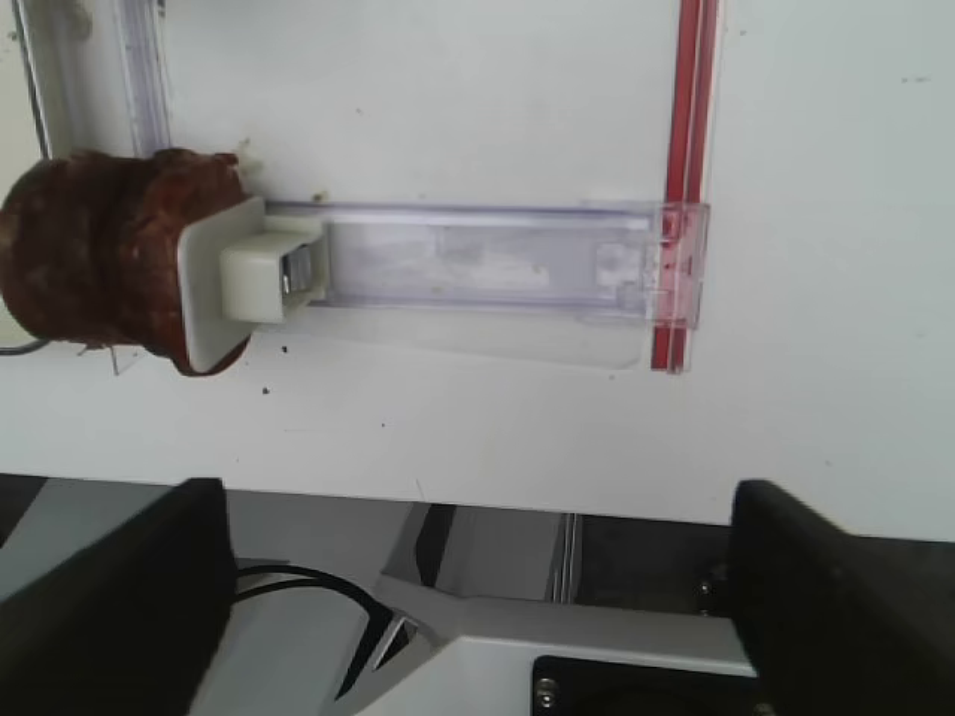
gripper-frame offset to the stacked meat patties seen at [105, 261]: 3.7in left; 0.9in up; 3.2in forward
